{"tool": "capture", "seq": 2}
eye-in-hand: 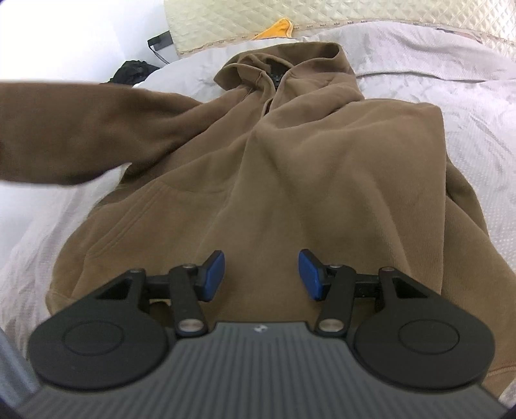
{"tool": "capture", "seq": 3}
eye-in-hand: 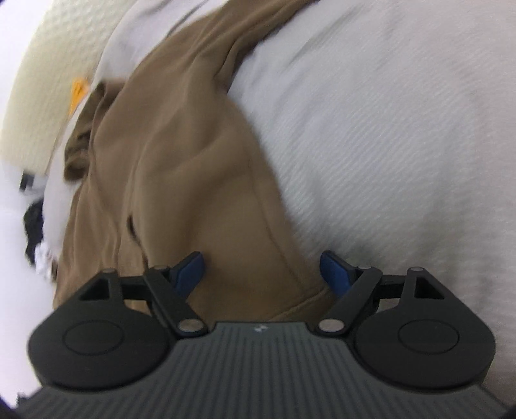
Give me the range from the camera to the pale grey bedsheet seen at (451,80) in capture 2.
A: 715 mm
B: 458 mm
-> B
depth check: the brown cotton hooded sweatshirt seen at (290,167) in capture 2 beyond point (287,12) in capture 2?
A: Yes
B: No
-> B
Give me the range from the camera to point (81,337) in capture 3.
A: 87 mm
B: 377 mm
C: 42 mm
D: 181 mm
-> C
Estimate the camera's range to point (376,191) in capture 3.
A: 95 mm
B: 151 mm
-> B
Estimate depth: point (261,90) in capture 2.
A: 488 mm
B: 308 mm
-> A
